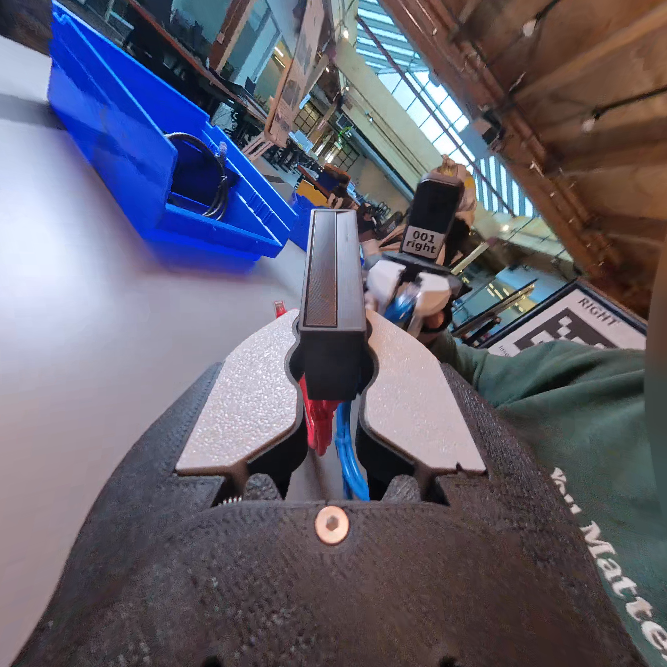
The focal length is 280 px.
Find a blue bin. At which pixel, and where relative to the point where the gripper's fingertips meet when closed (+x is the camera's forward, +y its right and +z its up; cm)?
(144, 162), offset (13.6, -18.8, 16.2)

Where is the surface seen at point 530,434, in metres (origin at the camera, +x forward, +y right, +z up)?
(0.292, 0.206, -0.105)

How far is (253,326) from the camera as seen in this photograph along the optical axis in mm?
339

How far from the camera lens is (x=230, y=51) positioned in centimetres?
406.0

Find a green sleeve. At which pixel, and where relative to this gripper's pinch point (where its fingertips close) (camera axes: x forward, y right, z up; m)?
(577, 415), offset (0.140, 0.248, -0.092)

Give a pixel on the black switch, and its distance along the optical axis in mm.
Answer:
(332, 274), 115 mm

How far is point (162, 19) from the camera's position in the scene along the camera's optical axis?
260.8 centimetres

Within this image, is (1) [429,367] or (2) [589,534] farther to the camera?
(2) [589,534]

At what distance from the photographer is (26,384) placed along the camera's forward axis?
0.499 ft

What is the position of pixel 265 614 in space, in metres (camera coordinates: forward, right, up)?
(0.040, -0.010, -0.040)

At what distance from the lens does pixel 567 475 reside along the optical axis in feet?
0.797

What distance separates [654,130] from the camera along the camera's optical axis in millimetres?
2928

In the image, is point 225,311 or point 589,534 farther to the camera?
point 225,311

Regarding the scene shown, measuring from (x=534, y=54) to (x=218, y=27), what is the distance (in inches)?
163.22

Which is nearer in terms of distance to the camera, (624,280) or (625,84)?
(625,84)

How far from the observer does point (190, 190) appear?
444mm

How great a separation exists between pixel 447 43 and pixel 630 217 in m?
3.549

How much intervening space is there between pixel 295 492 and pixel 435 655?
209 millimetres

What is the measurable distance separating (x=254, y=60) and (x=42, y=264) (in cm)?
635.7

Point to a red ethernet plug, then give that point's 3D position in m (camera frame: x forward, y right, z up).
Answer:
(319, 418), at (0.148, -0.007, -0.045)

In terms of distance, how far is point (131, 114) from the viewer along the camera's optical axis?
0.913ft

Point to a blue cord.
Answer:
[348, 454]
